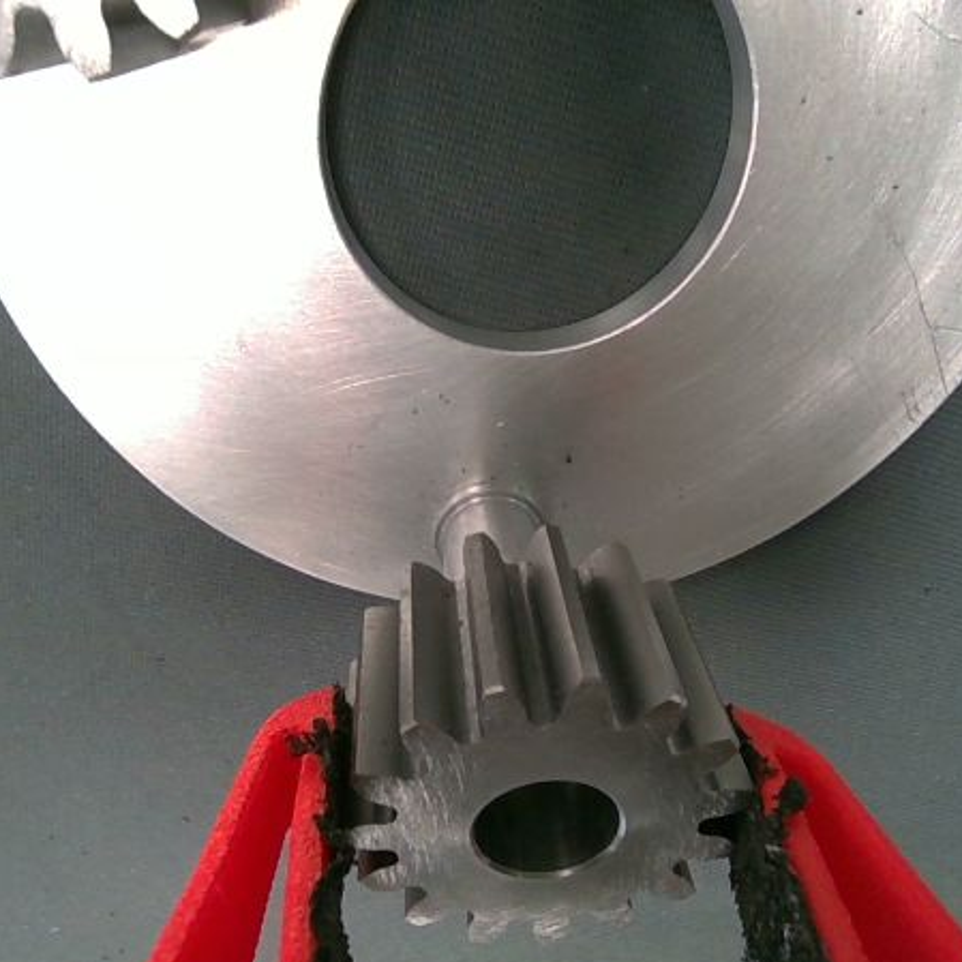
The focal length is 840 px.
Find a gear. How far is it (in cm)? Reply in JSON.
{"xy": [547, 748], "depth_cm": 7.6}
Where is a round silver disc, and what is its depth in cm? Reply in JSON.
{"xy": [174, 266], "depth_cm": 10.4}
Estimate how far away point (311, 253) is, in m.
0.105
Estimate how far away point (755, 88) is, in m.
0.096
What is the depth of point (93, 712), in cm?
14.9
